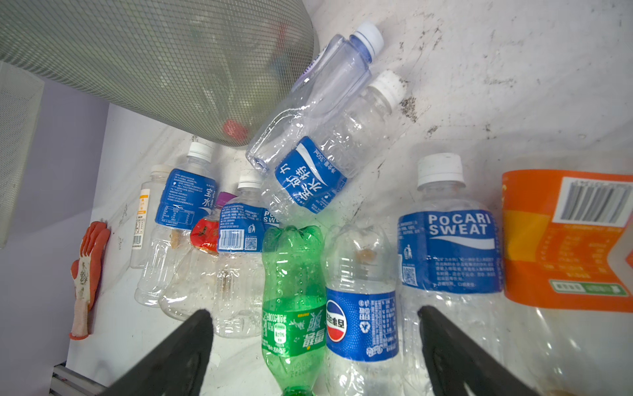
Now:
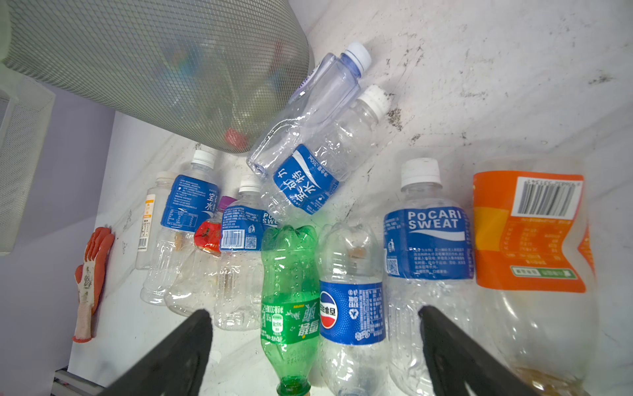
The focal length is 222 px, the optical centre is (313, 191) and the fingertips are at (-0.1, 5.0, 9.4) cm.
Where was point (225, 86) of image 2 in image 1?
[221, 73]
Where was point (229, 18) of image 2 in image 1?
out of view
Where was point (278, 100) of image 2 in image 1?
[280, 88]
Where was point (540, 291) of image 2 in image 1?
[584, 310]
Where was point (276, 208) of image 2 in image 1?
[278, 206]
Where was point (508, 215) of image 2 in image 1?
[549, 221]
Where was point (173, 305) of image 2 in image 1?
[168, 308]
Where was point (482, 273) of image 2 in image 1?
[515, 287]
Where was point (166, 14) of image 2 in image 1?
out of view
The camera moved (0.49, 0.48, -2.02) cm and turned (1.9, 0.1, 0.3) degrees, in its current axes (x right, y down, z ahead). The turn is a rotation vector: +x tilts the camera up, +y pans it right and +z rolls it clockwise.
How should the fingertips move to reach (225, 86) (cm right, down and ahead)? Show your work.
Match in image 1: (221, 73)
Lens distortion: small
Without the rotation = (221, 73) rotated by (-1.9, -0.1, -0.3) degrees = (222, 83)
Shift in x = 222 - 225 = -3 px, too small to triangulate
Estimated depth ≈ 23.1 cm
Right of the camera ≈ -9.2 cm
Down from the camera ≈ -10.2 cm
Offset = (right, down, depth) - fingertips = (-9.2, -10.2, 23.1) - (-0.1, 5.0, 9.4) = (-9.1, -15.2, 13.7) cm
Between the fingers? no
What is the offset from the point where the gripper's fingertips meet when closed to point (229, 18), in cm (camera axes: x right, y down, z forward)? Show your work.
Match in image 1: out of view, so can't triangulate
Estimated depth ≈ 20.3 cm
Right of the camera ≈ -7.7 cm
Down from the camera ≈ -14.8 cm
Offset = (right, down, depth) - fingertips = (-7.7, -14.8, 20.3) - (-0.1, 5.0, 9.4) = (-7.6, -19.8, 10.9) cm
Between the fingers? no
